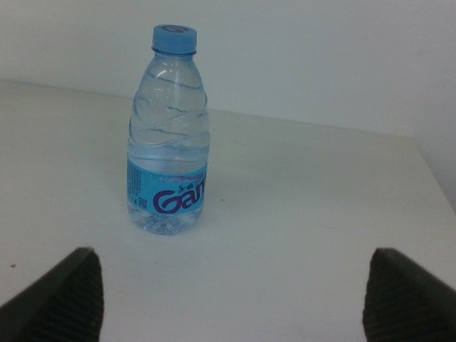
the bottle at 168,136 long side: 17.1 cm
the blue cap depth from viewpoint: 34.4 cm
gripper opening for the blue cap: 3.2 cm
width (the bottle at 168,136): 6.3 cm
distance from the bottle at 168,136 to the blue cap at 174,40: 7.1 cm
